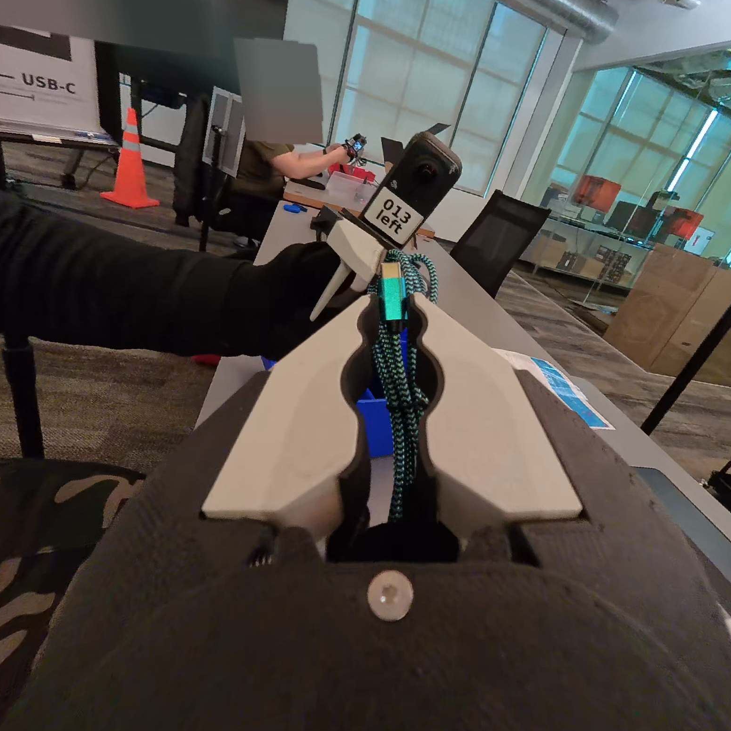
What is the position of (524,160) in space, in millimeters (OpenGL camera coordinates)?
(2106, 2706, -4595)

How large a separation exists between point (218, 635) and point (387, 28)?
18.078 feet

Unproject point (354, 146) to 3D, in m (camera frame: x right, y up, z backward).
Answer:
(-0.052, 1.170, -1.924)

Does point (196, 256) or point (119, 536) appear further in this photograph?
point (196, 256)

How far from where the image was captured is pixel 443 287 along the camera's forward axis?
117.6 cm

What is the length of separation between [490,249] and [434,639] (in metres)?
1.796

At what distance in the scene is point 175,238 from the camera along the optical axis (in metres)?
2.808

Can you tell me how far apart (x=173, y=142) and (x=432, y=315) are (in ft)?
14.628

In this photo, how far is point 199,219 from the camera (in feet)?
6.742

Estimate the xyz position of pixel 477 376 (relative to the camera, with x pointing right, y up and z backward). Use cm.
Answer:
(2.8, -0.2, -9.1)

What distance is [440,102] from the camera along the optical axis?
4.408m

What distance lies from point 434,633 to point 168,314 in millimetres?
340

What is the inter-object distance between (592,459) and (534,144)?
563.0cm

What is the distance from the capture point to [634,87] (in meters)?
4.194

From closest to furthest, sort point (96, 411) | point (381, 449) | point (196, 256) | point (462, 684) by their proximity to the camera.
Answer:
1. point (462, 684)
2. point (196, 256)
3. point (381, 449)
4. point (96, 411)

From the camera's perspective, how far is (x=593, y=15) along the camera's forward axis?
3395 millimetres

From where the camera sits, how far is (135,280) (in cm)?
32.8

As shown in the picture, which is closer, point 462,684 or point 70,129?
point 462,684

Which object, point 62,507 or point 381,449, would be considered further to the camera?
point 381,449

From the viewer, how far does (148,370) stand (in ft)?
5.138

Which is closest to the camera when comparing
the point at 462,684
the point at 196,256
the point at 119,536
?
the point at 462,684

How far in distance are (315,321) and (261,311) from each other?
2.29 inches

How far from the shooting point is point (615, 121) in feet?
14.438
